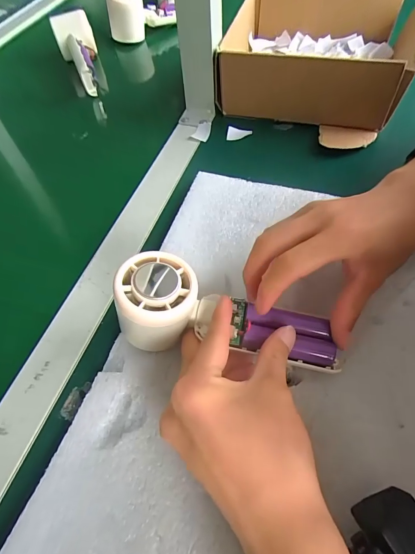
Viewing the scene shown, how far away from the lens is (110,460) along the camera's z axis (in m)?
0.206

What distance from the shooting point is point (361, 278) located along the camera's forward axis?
22.1 cm

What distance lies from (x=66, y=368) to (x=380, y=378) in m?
0.239

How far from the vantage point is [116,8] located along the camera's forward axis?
21.22 inches

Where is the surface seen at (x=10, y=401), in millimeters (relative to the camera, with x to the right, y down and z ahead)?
(-150, 95, 240)

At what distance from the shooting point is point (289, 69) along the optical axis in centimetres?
36.4

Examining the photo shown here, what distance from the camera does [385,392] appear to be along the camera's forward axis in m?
0.222

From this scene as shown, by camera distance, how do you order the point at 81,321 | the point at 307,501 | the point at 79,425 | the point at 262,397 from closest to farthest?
1. the point at 307,501
2. the point at 262,397
3. the point at 79,425
4. the point at 81,321

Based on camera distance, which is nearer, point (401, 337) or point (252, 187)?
point (401, 337)

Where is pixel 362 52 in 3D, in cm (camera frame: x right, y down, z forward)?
(21.7, -31.1, 47.4)

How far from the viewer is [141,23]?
22.65 inches

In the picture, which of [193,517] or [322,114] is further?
[322,114]

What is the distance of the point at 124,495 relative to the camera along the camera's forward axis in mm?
194

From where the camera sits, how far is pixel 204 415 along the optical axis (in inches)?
6.16

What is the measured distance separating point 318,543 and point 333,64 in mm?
409

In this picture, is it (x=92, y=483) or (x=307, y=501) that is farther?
(x=92, y=483)

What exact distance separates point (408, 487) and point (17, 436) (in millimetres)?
265

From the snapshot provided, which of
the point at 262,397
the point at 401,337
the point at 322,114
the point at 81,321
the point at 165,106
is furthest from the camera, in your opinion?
the point at 165,106

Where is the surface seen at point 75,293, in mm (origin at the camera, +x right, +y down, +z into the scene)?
(-121, 16, 297)

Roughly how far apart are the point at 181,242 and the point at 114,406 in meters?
0.154

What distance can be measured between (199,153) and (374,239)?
262mm

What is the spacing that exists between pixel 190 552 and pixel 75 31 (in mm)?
646

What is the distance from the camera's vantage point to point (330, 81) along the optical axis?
36.4 cm
